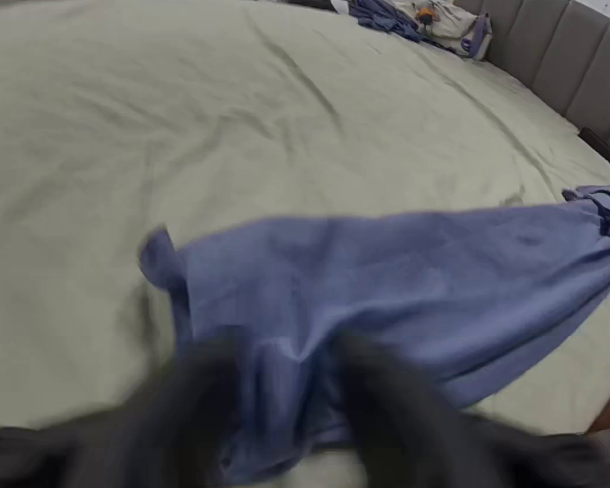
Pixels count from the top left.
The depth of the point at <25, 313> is 5.4 in.
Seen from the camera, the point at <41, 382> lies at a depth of 4.8 in.
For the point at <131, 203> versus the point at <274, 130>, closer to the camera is the point at <131, 203>.
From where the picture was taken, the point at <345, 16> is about 35.8 in away.
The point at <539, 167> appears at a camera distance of 16.8 in.
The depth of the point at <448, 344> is 6.1 in.
